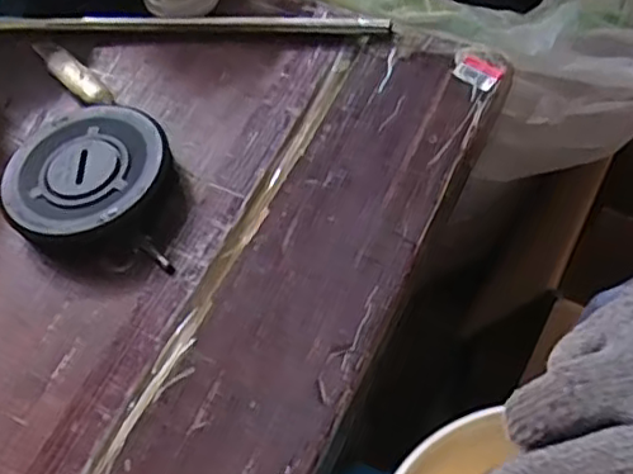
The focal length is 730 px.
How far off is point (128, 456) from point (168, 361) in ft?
0.23

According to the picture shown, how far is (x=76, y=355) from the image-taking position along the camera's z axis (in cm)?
51.5

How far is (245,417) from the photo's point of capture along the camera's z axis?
0.48m

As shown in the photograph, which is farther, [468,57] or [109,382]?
[468,57]

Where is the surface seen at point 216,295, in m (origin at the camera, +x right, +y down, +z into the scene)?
(-0.073, 0.043, 0.530)

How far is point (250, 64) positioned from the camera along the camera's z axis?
2.139ft

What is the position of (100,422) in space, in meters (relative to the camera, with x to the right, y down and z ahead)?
(-0.146, 0.125, 0.488)

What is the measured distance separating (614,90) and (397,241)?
0.975 feet

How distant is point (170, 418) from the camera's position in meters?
0.49

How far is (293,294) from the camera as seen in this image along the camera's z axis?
0.52m

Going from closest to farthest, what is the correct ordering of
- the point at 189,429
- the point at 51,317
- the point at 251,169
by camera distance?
the point at 189,429 < the point at 51,317 < the point at 251,169

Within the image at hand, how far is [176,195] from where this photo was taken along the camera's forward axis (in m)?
0.59

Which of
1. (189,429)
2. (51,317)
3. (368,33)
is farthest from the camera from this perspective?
(368,33)

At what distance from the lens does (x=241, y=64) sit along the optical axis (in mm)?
650

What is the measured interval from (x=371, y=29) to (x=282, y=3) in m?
0.10

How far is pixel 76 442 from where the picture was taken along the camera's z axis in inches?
19.00

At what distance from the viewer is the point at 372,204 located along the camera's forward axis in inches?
22.32

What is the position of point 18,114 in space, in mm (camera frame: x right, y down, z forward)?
(-260, -107, 638)

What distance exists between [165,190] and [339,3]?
27.1cm

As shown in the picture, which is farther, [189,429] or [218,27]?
[218,27]

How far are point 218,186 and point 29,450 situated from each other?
236mm

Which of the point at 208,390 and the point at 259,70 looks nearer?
the point at 208,390

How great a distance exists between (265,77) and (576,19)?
31.0cm
